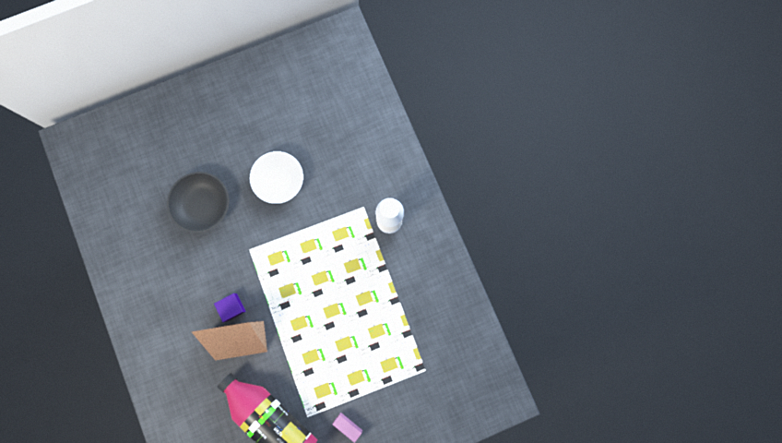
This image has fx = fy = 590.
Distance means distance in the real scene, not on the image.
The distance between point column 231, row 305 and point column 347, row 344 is 20.3 centimeters.
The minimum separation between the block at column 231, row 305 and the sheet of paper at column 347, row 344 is 4.0 centimeters.
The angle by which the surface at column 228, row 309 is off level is 0°.
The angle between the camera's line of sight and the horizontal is 81°.
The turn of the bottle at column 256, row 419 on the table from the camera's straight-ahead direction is 50°.
